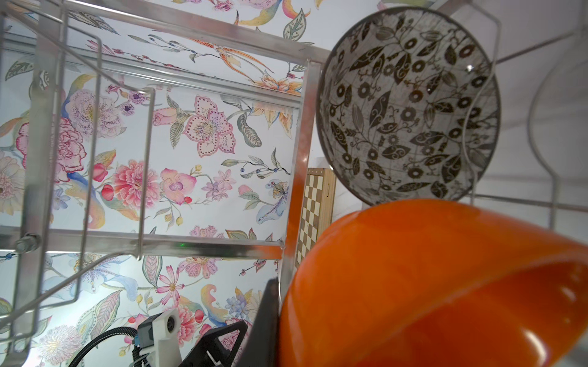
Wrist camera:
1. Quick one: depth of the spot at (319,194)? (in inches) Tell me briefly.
Approximately 16.7 inches.
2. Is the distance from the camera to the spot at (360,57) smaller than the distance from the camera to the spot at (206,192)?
Yes
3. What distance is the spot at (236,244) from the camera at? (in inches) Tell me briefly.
6.8 inches, roughly.
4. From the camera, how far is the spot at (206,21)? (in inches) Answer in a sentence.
It's about 6.2 inches away.
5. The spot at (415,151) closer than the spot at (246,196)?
Yes
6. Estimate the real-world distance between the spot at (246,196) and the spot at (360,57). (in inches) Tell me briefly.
21.7 inches or so.
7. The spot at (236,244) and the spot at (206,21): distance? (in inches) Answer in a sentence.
My estimate is 6.6 inches.
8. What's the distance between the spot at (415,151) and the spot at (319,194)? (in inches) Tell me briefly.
Just about 10.6 inches.
